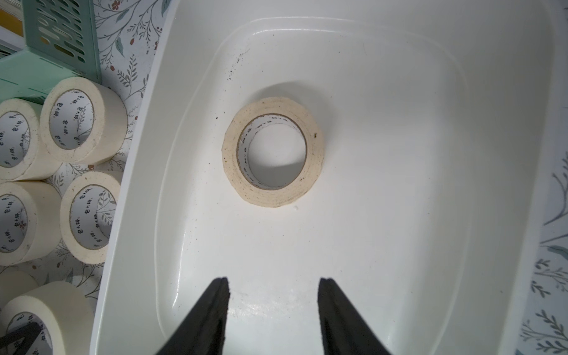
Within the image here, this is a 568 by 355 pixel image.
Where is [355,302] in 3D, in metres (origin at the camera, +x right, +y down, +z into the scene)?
(0.083, 0.136, 0.255)

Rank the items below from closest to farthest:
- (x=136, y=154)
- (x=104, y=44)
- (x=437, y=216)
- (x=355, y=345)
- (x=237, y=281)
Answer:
(x=355, y=345) < (x=136, y=154) < (x=437, y=216) < (x=237, y=281) < (x=104, y=44)

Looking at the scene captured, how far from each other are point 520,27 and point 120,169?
0.475 m

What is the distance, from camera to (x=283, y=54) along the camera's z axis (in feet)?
0.907

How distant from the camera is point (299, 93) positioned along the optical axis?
0.272 metres

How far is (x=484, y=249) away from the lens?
7.27 inches

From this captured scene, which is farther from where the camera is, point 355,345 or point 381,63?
point 381,63

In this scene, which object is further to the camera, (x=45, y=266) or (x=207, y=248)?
(x=45, y=266)

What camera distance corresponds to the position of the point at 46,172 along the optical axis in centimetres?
32.4

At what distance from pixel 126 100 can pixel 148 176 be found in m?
0.171

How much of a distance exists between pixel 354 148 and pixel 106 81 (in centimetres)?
39.5

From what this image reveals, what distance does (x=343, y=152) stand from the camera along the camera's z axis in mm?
262

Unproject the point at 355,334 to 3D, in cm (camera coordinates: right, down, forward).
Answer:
(2.1, 4.4, 6.6)

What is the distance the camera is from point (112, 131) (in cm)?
29.6

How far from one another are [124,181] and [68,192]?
0.525ft

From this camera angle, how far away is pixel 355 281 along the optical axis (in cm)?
25.6

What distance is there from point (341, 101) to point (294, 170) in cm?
10.0

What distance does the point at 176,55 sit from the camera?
0.224 metres

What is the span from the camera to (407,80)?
0.831ft

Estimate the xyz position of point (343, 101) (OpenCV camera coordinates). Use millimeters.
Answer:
(74, -89, 263)

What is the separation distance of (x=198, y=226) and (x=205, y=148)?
3.93 inches

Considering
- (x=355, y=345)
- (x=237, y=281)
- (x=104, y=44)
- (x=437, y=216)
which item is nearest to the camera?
(x=355, y=345)
